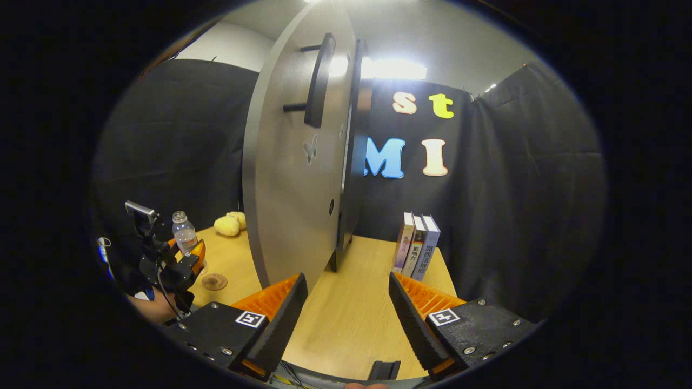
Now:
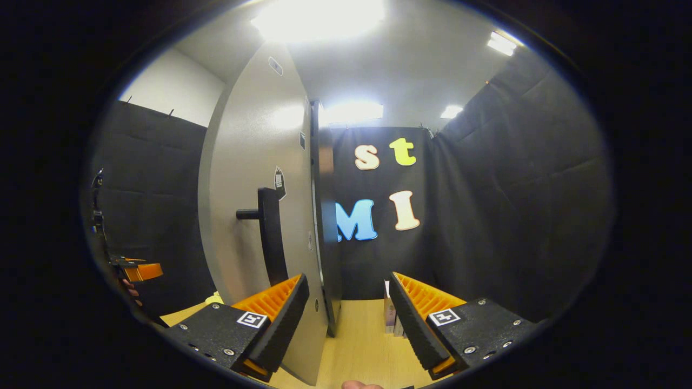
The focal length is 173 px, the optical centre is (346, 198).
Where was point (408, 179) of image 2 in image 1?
[443, 130]
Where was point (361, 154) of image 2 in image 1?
[400, 99]
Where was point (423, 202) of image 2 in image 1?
[454, 154]
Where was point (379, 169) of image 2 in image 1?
[416, 115]
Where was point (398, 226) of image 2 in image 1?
[425, 170]
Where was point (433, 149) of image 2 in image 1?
[472, 110]
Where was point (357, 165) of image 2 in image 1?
[394, 108]
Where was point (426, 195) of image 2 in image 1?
[458, 149]
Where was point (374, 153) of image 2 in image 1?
[412, 101]
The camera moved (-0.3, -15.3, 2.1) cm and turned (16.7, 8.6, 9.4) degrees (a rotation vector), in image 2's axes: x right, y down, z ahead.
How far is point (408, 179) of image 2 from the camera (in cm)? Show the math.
In image 1: (443, 130)
Lens distortion: too large to triangulate
Depth ≈ 113.3 cm
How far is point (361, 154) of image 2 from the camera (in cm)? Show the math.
In image 1: (400, 99)
Lens distortion: too large to triangulate
Depth ≈ 124.0 cm
